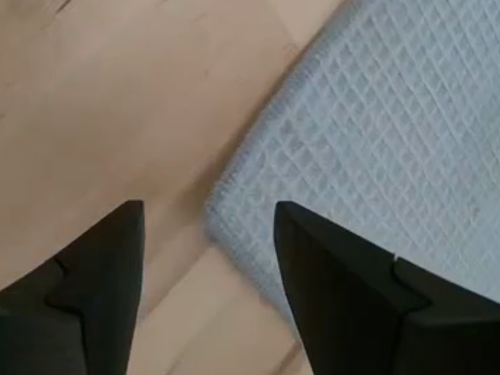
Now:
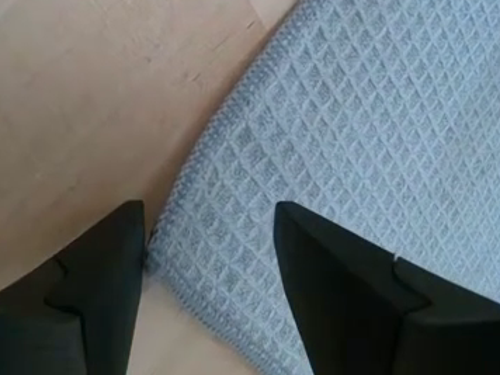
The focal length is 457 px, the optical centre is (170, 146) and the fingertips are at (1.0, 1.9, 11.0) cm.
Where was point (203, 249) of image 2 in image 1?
[252, 218]
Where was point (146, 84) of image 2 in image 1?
[207, 89]
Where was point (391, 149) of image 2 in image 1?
[411, 148]
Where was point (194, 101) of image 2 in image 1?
[245, 100]
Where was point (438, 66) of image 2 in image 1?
[452, 78]
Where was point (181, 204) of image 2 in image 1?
[234, 177]
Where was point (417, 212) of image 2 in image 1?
[439, 206]
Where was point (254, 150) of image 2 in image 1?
[294, 140]
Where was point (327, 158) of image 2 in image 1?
[355, 151]
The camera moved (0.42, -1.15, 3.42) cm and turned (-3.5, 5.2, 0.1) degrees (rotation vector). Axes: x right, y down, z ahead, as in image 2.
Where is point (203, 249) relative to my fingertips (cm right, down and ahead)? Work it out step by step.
Match in image 1: (252, 218)
Lens distortion: small
Corrected for the turn = (252, 218) rotated by (3.5, -5.2, -0.1) degrees = (209, 189)
Disparity in y = 189 - 249 = -60 px
Pixels from centre = 189 - 146 = 43 px
Depth = (focal length * move down - pixels from centre * move ahead) / disparity = (457 * (-1.15) - 43 * 3.42) / (-60) = (-525.55 - 147.06) / (-60) = -672.61 / (-60) = 11.2 cm
Right of the camera = (x - centre x) * depth / focal length = (203 - 170) * 11.2 / 457 = 0.8 cm
Down from the camera = (y - centre y) * depth / focal length = (249 - 146) * 11.2 / 457 = 2.5 cm
From the fingertips = (right, down, depth) - fingertips = (0.8, 2.5, 11.2) - (1.0, 1.9, 11.0) = (-0.2, 0.6, 0.2) cm
Is that point where the fingertips would close? yes
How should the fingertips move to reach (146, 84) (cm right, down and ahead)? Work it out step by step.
Match in image 1: (207, 89)
Lens distortion: small
Corrected for the turn = (207, 89) rotated by (3.5, -5.2, -0.1) degrees = (165, 61)
Disparity in y = 61 - 84 = -23 px
Pixels from centre = 61 - 146 = -85 px
Depth = (focal length * move down - pixels from centre * move ahead) / disparity = (457 * (-1.15) - (-85) * 3.42) / (-23) = (-525.55 - (-290.7)) / (-23) = -234.85 / (-23) = 10.2 cm
Right of the camera = (x - centre x) * depth / focal length = (146 - 170) * 10.2 / 457 = -0.5 cm
Down from the camera = (y - centre y) * depth / focal length = (84 - 146) * 10.2 / 457 = -1.4 cm
From the fingertips = (right, down, depth) - fingertips = (-0.5, -1.4, 10.2) - (1.0, 1.9, 11.0) = (-1.5, -3.3, -0.8) cm
Is that point where the fingertips would close? no
